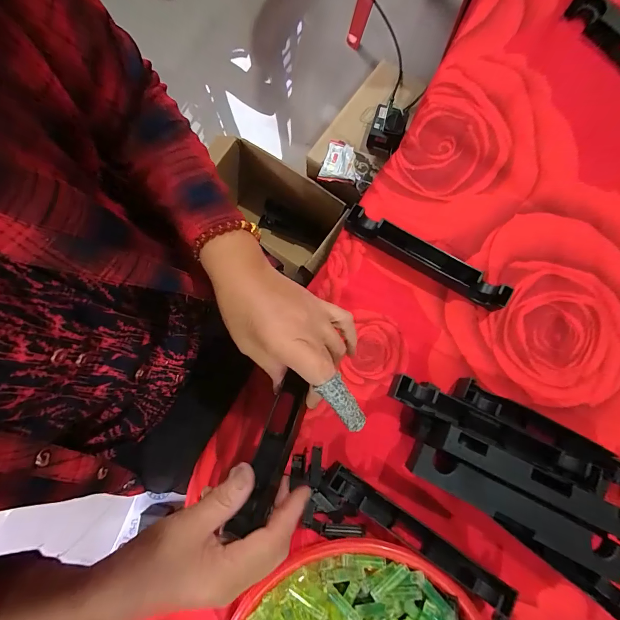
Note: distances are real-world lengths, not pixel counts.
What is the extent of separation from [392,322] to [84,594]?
33.8cm

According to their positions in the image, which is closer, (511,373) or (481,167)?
(511,373)

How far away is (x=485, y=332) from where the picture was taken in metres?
0.376

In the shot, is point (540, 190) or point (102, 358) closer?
point (102, 358)

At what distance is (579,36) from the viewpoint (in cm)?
44.7

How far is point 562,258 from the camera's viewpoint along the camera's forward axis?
1.285 ft

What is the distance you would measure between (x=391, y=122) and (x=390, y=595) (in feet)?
2.601

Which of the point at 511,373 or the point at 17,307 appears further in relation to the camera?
the point at 511,373

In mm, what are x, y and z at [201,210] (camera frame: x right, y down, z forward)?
(-94, -86, 285)

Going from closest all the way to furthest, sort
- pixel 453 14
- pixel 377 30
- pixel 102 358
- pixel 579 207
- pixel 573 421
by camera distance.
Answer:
pixel 102 358
pixel 573 421
pixel 579 207
pixel 377 30
pixel 453 14

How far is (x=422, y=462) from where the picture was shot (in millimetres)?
305

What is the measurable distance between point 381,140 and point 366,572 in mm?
760

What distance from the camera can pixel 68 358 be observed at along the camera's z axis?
0.245 m

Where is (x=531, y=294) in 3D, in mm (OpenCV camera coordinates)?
(254, -18, 382)

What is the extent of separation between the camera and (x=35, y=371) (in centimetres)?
22.7

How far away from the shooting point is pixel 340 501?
13.47 inches

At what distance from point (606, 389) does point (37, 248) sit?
52.2 cm

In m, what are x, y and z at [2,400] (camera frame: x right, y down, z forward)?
(-0.195, 0.057, 0.210)

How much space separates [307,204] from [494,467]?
2.393ft

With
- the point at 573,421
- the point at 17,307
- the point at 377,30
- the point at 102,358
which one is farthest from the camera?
the point at 377,30

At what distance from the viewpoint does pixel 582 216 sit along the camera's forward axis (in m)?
0.400

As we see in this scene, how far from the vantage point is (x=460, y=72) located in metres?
0.439

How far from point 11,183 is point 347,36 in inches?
49.41
